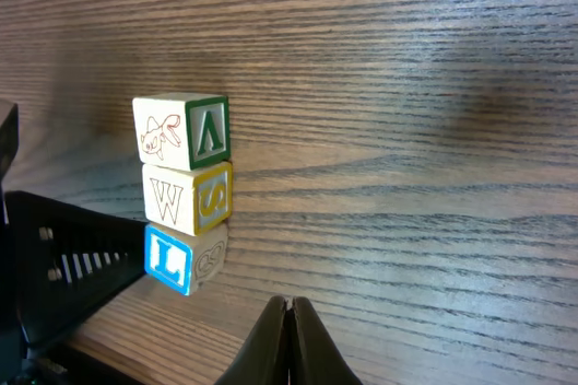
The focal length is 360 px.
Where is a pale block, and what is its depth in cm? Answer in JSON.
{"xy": [183, 123], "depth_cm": 14.6}
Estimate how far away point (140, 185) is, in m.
0.216
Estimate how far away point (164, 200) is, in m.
0.165
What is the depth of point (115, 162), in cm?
22.0
